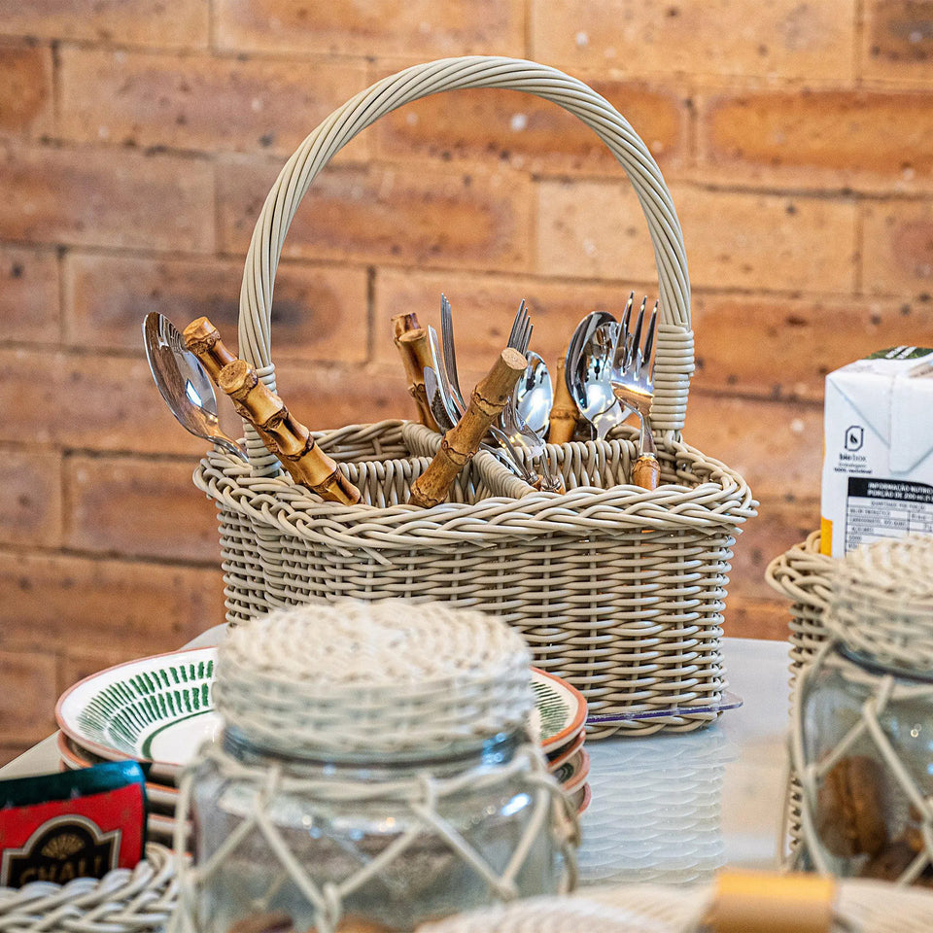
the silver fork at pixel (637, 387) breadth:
2.1 cm
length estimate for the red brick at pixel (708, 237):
24.4 cm
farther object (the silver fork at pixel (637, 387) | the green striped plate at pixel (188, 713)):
The silver fork
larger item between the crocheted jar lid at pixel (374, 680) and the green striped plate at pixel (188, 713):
The green striped plate
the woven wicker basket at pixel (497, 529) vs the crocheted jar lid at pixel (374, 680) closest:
The crocheted jar lid
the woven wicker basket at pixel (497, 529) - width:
24.9 cm
